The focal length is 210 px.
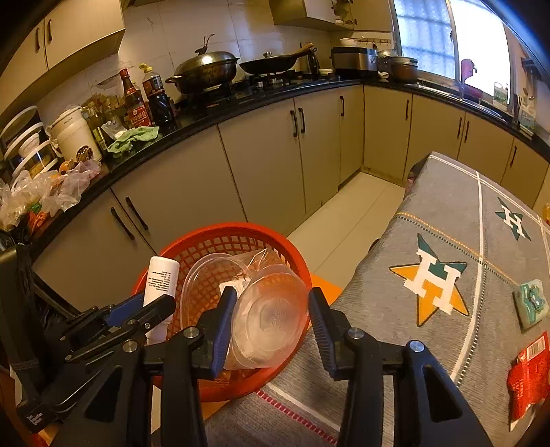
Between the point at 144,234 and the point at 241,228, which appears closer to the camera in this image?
the point at 241,228

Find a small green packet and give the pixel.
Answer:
(530, 303)

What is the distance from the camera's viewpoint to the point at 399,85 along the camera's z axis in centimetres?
88.6

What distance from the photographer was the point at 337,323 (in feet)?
0.284

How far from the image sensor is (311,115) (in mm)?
885

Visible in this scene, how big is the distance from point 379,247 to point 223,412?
21.3 cm

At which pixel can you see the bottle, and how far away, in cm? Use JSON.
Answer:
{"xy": [159, 281], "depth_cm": 16.4}

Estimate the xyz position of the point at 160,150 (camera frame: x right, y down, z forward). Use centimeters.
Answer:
(-32.1, -25.2, 51.4)

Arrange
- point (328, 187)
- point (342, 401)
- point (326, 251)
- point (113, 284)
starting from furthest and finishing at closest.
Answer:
point (328, 187), point (326, 251), point (113, 284), point (342, 401)

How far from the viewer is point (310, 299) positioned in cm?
11.8

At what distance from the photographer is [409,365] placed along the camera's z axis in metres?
0.056

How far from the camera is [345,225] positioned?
1218mm

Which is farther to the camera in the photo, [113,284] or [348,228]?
[348,228]

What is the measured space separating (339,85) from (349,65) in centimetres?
36.4

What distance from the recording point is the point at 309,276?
18.5 centimetres

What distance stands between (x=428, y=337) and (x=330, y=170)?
121.8 centimetres

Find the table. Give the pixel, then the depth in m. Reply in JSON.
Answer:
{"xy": [429, 220], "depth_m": 0.215}

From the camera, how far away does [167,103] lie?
613mm

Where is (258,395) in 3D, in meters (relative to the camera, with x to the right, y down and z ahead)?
(-0.009, 0.119, 0.126)

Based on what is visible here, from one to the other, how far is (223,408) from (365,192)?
153.7cm

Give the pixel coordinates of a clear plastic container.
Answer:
(271, 316)

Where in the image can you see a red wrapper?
(529, 374)
